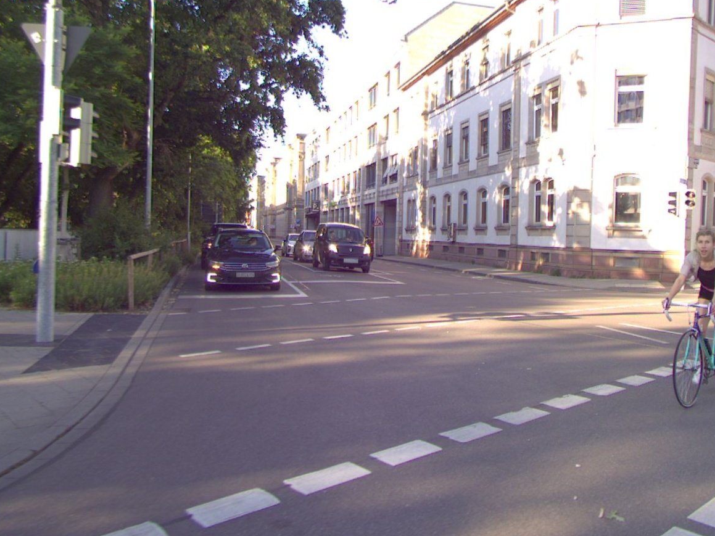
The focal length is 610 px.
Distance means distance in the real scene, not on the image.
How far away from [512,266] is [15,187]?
36.5 m

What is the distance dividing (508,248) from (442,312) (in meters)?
18.8

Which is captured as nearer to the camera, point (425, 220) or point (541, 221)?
point (541, 221)

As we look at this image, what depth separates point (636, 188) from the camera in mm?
22456

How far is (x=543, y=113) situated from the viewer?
25399mm

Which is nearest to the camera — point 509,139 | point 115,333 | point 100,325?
point 115,333

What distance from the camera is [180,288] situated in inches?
579

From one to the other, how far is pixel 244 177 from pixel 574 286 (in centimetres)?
4499

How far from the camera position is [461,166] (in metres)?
34.7

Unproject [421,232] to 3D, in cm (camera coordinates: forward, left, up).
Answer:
(4084, -432, 234)

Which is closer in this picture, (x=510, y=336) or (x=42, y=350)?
(x=42, y=350)

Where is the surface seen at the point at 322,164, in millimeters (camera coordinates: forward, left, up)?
(79341, 4447, 12952)

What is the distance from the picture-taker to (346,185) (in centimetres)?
6559

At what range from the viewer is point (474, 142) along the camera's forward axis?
33068 millimetres

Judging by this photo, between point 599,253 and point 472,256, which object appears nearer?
point 599,253

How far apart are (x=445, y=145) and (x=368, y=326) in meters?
29.3

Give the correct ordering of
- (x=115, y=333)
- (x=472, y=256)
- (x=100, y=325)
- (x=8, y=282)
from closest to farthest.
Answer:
(x=115, y=333), (x=100, y=325), (x=8, y=282), (x=472, y=256)

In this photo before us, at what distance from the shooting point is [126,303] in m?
11.2

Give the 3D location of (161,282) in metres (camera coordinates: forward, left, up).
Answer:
(13.88, 4.37, -0.31)

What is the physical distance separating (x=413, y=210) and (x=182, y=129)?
20.3 metres

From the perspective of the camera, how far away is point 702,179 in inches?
882

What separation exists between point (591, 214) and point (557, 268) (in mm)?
2551

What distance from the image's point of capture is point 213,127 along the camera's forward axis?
2807cm
